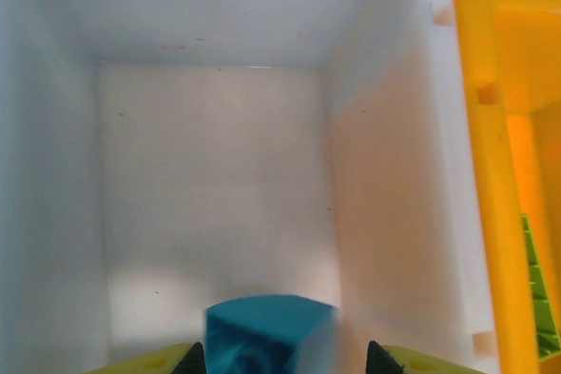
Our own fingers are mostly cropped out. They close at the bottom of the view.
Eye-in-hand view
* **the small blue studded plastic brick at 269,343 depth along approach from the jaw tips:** 0.6 inches
